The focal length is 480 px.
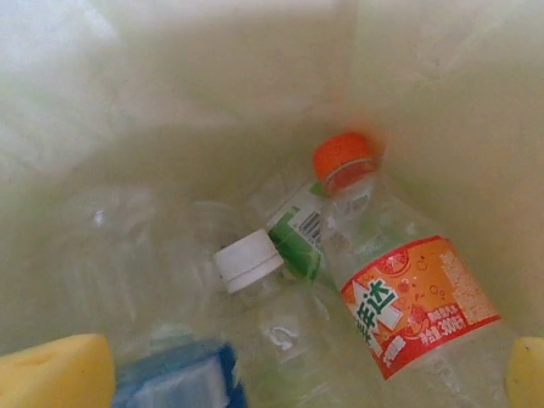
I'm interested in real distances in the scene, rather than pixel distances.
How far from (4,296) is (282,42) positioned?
0.144m

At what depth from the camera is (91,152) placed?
200 mm

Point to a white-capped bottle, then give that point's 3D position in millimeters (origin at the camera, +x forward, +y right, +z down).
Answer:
(274, 273), at (239, 1, 34)

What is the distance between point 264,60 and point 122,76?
0.172 feet

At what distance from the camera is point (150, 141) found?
0.700ft

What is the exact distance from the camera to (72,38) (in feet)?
0.506

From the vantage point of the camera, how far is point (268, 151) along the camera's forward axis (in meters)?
0.250

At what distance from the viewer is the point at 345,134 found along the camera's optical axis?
236 millimetres

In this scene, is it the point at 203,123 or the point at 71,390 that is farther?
the point at 203,123

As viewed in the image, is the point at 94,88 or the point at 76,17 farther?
the point at 94,88

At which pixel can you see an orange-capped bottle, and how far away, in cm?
(408,297), 19.0 cm

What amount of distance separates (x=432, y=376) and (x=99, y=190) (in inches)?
6.32

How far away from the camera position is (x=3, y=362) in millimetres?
82

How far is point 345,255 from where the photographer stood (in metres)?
0.222

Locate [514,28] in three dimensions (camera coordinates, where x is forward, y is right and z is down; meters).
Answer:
(0.112, 0.059, -0.043)

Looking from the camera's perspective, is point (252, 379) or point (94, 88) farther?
point (252, 379)

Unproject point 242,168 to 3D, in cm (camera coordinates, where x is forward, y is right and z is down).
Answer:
(25.9, -1.5, -1.9)

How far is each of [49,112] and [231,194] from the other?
0.386ft

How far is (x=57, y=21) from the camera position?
14.6 centimetres
